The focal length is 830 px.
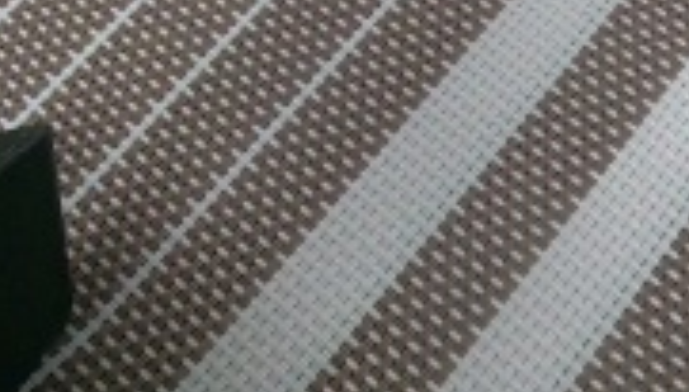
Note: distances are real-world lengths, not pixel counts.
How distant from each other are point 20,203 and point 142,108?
0.037 m

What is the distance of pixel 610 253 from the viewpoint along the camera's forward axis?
0.330ft

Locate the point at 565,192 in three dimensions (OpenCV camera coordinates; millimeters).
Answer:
(28, -1, 103)

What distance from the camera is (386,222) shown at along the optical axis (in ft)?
0.337

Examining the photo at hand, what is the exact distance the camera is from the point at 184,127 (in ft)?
0.355

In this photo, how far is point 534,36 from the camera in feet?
0.353

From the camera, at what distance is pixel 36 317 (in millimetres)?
78

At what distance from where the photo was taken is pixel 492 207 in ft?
0.333

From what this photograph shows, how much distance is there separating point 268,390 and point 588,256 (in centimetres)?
4.1

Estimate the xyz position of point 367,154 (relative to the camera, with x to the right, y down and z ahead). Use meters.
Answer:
(0.003, -0.006, 0.106)

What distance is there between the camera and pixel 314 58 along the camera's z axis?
109 millimetres

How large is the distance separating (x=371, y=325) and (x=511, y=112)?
0.106ft

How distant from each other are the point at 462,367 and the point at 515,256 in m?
0.014

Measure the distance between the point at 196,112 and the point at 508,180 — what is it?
4.1 cm

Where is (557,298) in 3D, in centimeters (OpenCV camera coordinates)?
(2.6, 1.2, 10.0)

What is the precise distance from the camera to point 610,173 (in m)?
0.103

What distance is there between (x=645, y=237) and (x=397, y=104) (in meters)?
0.035

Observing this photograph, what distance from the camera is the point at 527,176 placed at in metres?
0.103
